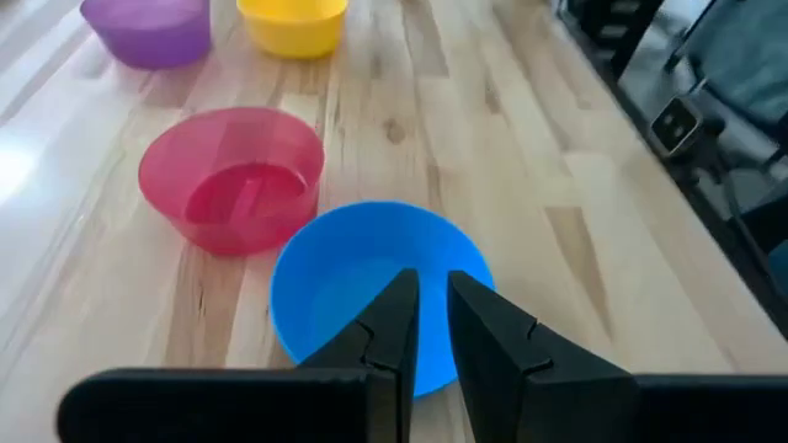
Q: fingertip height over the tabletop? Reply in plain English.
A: To bring its tips level with the tabletop, the hand must descend 5.4 inches.
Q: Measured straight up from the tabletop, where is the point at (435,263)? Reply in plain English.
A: Measured up from the tabletop, the point at (435,263) is at 0.8 inches.
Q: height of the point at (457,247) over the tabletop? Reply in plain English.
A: Relative to the tabletop, the height of the point at (457,247) is 1.6 inches.
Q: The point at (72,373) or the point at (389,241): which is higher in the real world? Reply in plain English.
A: The one that's higher is the point at (389,241).
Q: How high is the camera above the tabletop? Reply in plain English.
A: The camera is 9.1 inches above the tabletop.
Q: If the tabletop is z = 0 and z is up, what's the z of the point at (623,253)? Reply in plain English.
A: Measured up from the tabletop, the point at (623,253) is at 0.0 inches.
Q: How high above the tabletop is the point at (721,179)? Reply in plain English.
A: Relative to the tabletop, the height of the point at (721,179) is 0.7 inches.
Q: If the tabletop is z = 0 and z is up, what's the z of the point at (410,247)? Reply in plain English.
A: Relative to the tabletop, the height of the point at (410,247) is 0.9 inches.
